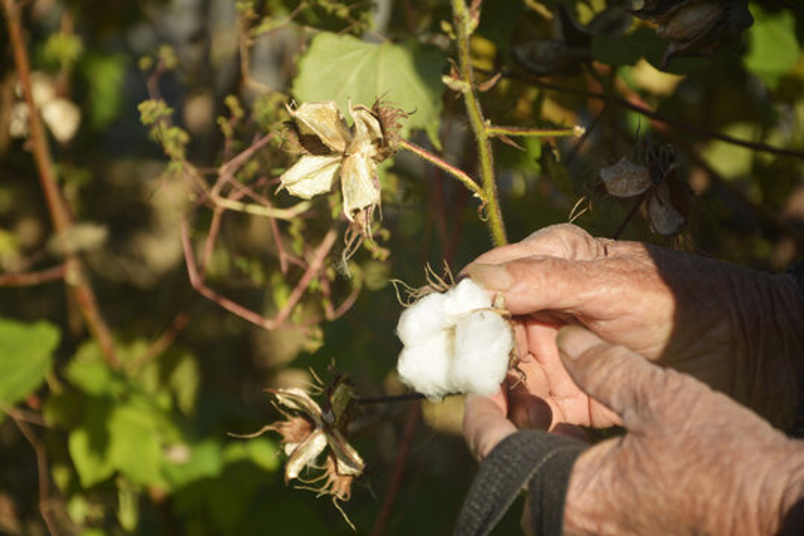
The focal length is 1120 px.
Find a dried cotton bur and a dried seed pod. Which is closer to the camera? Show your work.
Dried cotton bur: at (341, 157), depth ≈ 50.4 cm
Dried seed pod: at (652, 185), depth ≈ 56.8 cm
Depths: 50.4 < 56.8
Closer: dried cotton bur
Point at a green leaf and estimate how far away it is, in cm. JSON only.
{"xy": [374, 76], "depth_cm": 64.1}
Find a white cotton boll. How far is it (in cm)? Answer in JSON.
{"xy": [454, 343], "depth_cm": 49.0}
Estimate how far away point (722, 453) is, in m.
0.453
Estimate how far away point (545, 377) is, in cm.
57.9
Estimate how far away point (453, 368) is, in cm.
48.6
